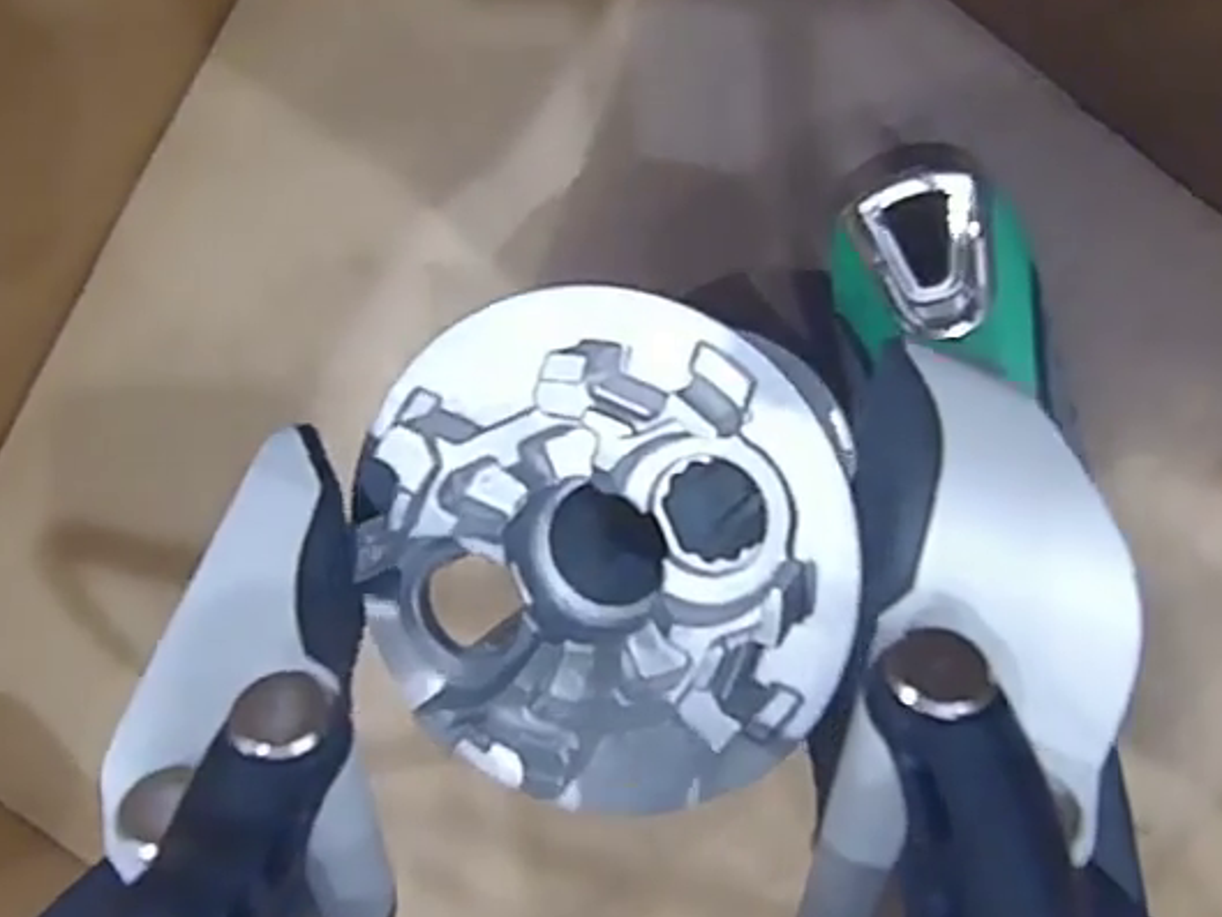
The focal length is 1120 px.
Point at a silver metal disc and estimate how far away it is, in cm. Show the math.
Position in the image: (606, 643)
Edge pixels: (608, 285), (608, 811)
Span in pixels = 811 - 285 = 526 px
True span ≈ 5.4 cm
Depth = focal length × true span / span in pixels = 1120 × 5.4 / 526 = 11.5 cm
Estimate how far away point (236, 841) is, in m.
0.078
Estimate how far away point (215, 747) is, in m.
0.085
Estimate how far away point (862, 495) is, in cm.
10.8
